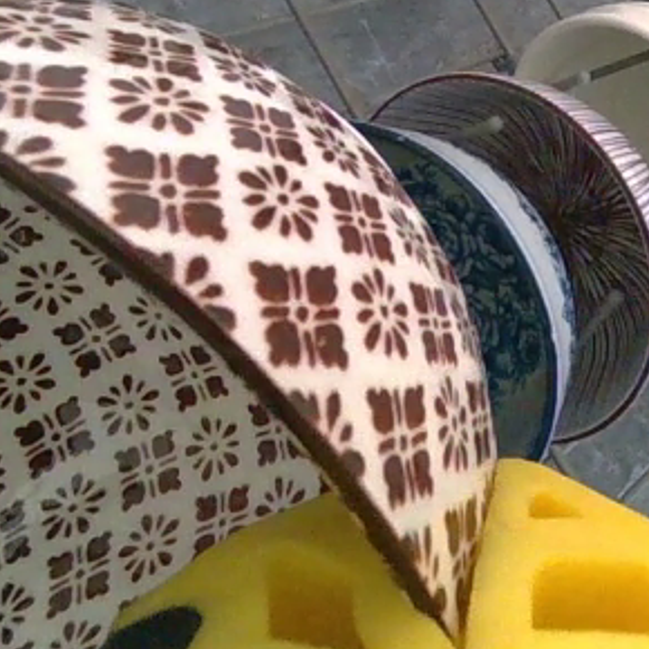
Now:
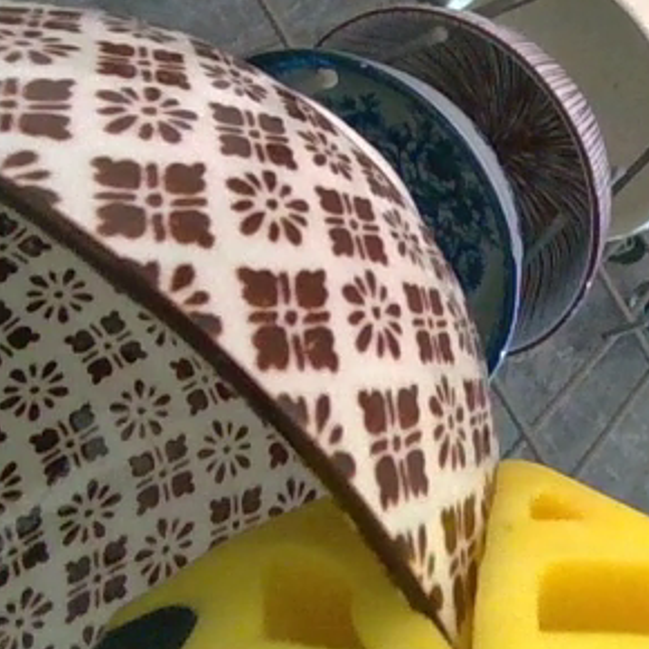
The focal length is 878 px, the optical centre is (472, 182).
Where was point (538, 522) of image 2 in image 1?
on the gripper
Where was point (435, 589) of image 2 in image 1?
on the gripper
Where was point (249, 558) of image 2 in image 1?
on the gripper
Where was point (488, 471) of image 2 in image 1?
on the gripper
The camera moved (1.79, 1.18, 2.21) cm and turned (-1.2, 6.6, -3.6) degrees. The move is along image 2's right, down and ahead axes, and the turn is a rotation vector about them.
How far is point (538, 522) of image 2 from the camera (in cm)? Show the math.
In image 1: it moves with the camera, so can't triangulate
Depth by eye ~ 7.8 cm
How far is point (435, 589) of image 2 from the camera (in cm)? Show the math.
In image 1: it moves with the camera, so can't triangulate
Depth by eye ~ 6.4 cm
